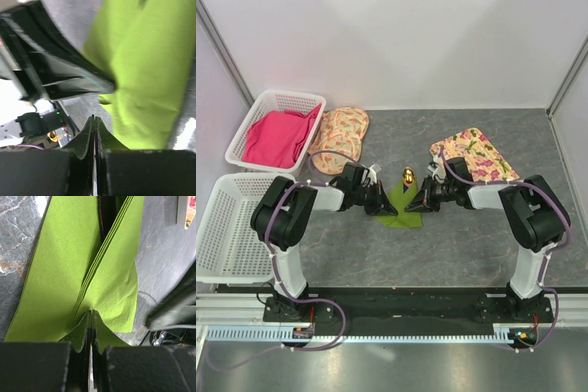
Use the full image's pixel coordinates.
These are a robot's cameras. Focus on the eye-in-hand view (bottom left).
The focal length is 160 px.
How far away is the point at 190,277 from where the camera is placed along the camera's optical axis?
0.14 metres

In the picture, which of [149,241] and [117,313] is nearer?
[117,313]

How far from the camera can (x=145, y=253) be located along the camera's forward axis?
0.22 m

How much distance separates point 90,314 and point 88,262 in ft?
0.14

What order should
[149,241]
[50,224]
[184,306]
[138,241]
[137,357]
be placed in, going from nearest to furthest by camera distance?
[137,357]
[50,224]
[184,306]
[138,241]
[149,241]

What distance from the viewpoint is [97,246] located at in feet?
0.42

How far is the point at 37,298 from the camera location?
0.10 meters

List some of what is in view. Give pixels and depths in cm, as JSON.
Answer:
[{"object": "dark slender utensil", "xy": [104, 218], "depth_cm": 12.4}]

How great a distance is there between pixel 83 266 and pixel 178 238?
29.4 centimetres

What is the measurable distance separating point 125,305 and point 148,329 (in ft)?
0.14

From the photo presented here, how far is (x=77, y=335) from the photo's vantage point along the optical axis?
0.09 meters

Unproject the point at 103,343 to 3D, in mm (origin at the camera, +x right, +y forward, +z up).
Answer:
(3, 76, -24)

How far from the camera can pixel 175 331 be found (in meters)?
0.50

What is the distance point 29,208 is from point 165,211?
0.21 meters

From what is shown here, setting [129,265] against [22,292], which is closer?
[22,292]

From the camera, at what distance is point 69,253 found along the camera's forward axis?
10.7cm

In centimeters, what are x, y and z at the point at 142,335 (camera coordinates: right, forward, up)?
(10.7, 38.7, -10.1)

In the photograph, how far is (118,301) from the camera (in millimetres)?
170
